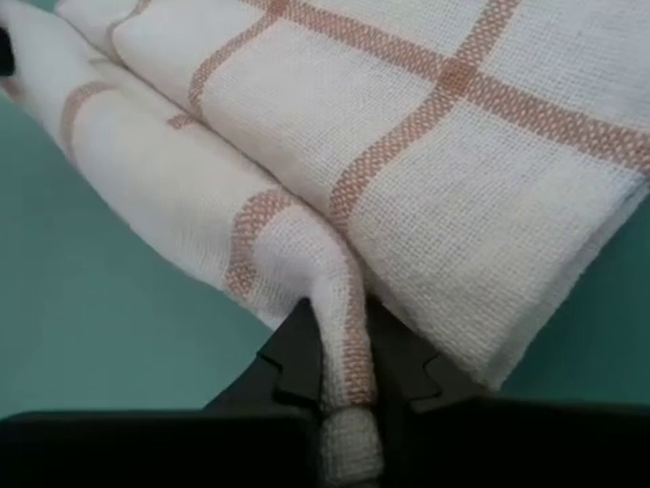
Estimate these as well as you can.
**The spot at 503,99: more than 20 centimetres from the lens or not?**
No

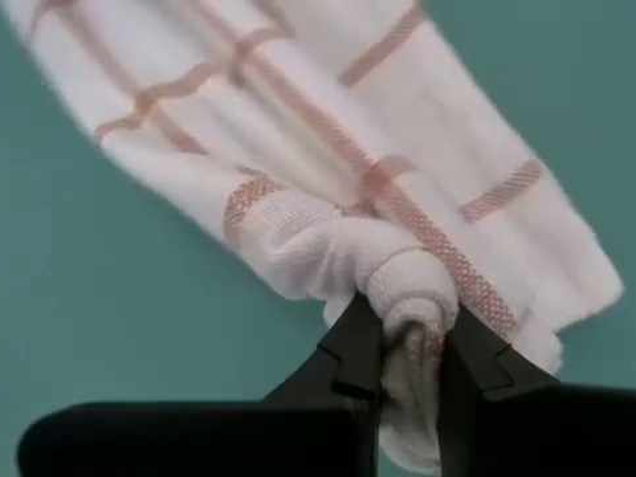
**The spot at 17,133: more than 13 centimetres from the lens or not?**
Yes

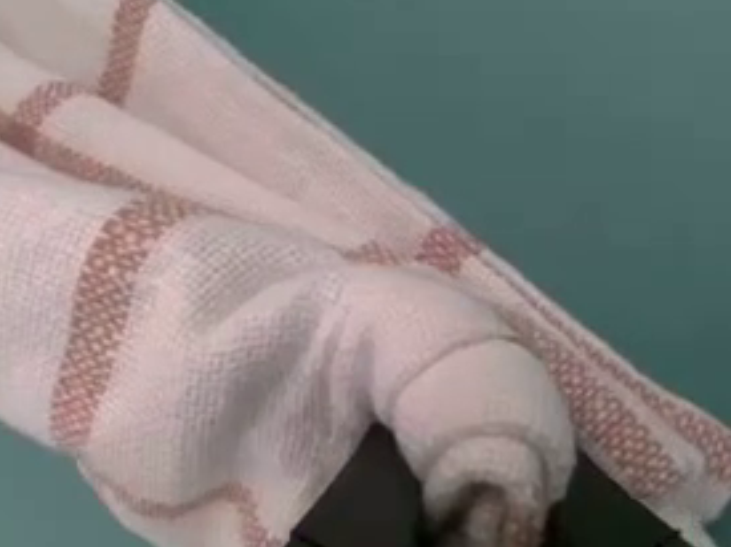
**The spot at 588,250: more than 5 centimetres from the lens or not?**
Yes

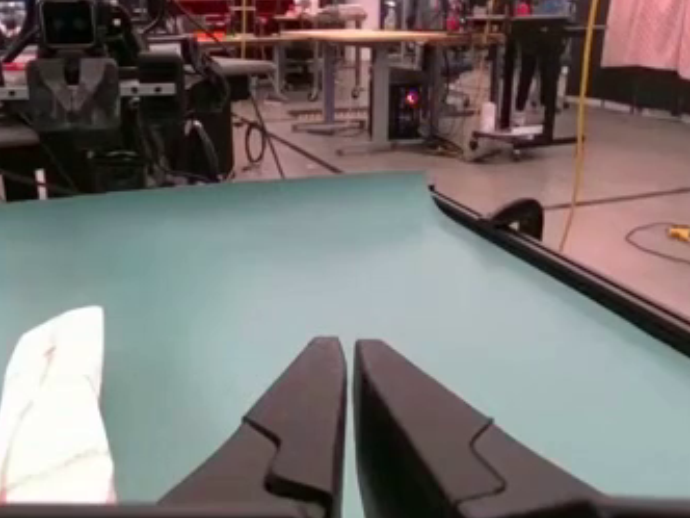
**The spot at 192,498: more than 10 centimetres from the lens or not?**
No

